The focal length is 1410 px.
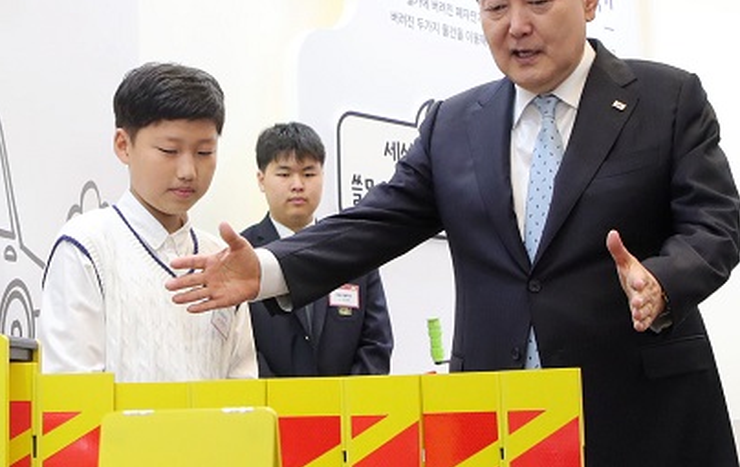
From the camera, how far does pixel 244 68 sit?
4724 mm

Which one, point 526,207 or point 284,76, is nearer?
point 526,207

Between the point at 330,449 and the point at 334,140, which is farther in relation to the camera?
the point at 334,140

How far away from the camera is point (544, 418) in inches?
68.6

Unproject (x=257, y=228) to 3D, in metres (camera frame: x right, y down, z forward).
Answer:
(-0.31, -0.02, 3.92)

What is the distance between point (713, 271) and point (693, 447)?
276 mm

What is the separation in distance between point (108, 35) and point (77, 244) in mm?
1707

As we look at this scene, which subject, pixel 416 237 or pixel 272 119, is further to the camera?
pixel 272 119

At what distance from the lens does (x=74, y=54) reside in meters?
3.84

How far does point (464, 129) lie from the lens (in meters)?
2.32

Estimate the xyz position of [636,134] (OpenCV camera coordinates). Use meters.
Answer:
(0.41, -0.15, 2.22)

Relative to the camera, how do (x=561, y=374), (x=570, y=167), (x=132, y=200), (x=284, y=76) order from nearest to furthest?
(x=561, y=374)
(x=570, y=167)
(x=132, y=200)
(x=284, y=76)

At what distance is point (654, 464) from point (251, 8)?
9.75 feet

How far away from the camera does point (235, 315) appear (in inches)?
105

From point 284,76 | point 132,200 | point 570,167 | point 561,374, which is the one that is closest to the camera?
point 561,374

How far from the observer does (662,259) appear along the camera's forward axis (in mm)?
2017

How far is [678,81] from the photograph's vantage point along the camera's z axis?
2.29 metres

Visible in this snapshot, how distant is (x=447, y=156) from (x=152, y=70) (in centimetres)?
68

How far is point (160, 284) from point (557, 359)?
82cm

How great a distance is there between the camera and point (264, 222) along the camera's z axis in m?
3.97

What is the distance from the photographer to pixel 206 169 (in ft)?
8.87

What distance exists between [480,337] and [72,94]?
1.97m

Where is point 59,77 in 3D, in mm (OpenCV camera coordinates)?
(-829, -417, 3723)
